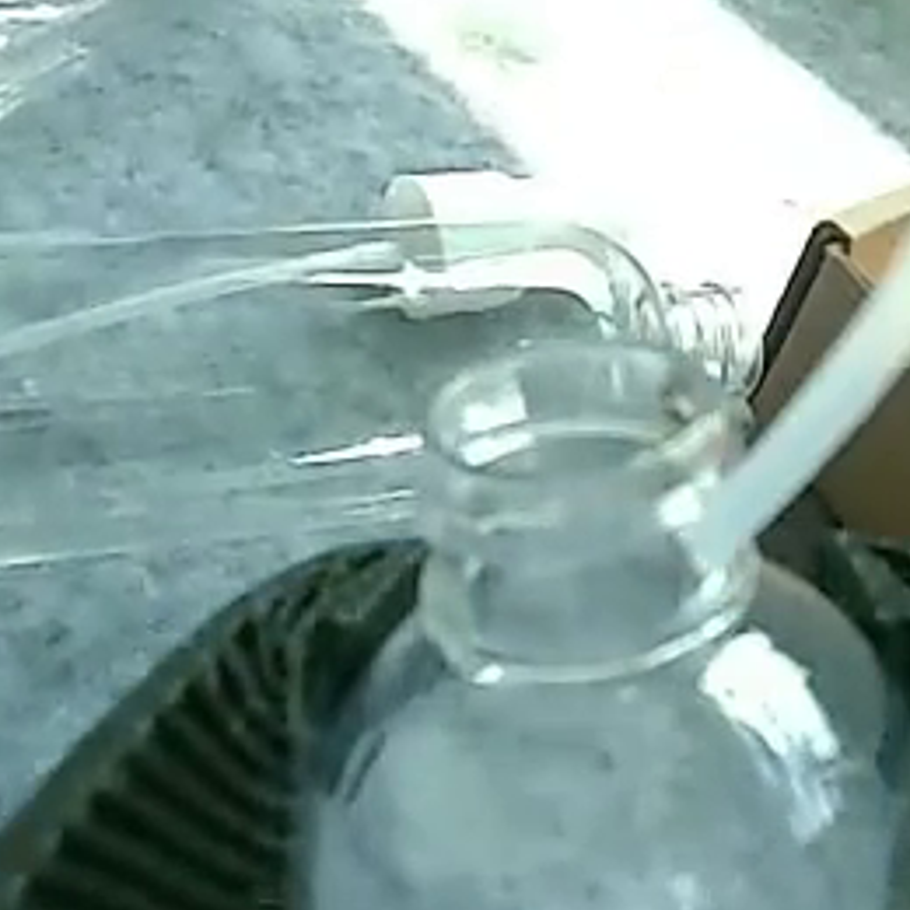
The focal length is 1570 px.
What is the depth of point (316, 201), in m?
0.269
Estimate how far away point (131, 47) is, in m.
0.283
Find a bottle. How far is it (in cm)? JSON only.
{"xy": [600, 841], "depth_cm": 9.4}
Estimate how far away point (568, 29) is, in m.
0.325
